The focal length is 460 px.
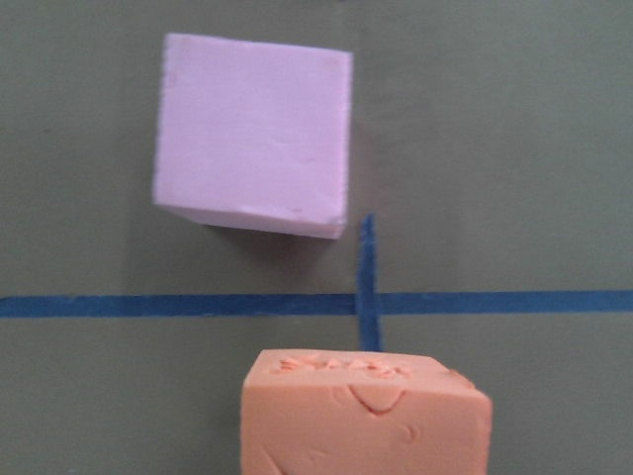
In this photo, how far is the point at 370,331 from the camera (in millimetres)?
203

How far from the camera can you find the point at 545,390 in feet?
0.66

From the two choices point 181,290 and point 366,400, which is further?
point 181,290

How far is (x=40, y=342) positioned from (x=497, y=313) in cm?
20.2

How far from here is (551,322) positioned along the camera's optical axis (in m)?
0.20

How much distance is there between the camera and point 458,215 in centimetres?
20.8

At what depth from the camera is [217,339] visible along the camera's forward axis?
0.20 meters

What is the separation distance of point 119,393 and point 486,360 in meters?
0.16

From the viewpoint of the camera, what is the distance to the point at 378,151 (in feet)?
0.69

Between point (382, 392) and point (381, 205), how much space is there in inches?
4.30

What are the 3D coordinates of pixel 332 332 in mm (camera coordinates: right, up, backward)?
(7, -41, -202)

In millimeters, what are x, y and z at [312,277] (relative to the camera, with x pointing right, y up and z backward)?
(-2, -17, -204)

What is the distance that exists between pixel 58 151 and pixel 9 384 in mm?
105

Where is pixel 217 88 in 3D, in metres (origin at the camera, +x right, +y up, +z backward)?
(-0.032, 0.048, -0.148)

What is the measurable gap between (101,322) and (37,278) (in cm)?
3.5

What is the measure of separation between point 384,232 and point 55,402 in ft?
0.53

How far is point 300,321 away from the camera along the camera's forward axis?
0.20m

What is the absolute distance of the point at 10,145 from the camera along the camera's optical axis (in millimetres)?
207

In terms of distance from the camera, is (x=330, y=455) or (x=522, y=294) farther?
(x=522, y=294)

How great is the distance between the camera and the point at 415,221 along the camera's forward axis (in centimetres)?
20.7

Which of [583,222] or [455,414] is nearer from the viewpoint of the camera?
[455,414]
